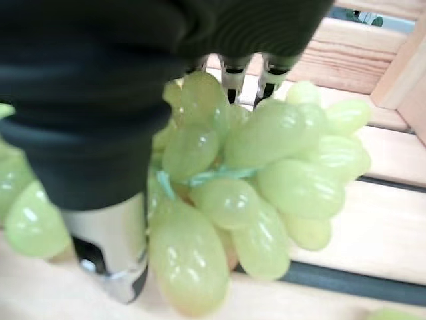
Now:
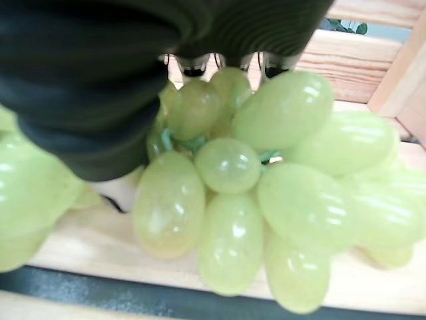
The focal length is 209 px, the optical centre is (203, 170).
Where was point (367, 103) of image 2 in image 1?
[369, 93]
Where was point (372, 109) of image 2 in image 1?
[374, 100]
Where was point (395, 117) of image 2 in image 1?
[396, 108]
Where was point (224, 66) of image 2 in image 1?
on the gripper
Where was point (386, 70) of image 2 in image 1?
[390, 61]
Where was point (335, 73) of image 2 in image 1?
[340, 62]
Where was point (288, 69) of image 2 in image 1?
on the gripper
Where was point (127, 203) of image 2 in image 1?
moved
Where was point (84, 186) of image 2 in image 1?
hidden
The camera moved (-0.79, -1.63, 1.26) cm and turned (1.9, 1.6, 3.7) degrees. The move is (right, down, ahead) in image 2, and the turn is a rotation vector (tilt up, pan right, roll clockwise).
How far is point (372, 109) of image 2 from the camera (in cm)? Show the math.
In image 1: (374, 100)
Lens distortion: small
With the camera's turn undone = (374, 100) rotated by (-1.9, -1.6, -3.7) degrees = (358, 99)
Disparity in x = 358 - 372 = -14 px
Pixels from centre = 358 - 203 = 155 px
Depth = (focal length * move right - pixels from centre * move ahead) / disparity = (209 * (-0.79) - 155 * 1.26) / (-14) = (-165.11 - 195.3) / (-14) = -360.41 / (-14) = 25.7 cm
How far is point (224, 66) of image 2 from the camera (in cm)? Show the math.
In image 1: it moves with the camera, so can't triangulate
Depth by eye ≈ 10.0 cm
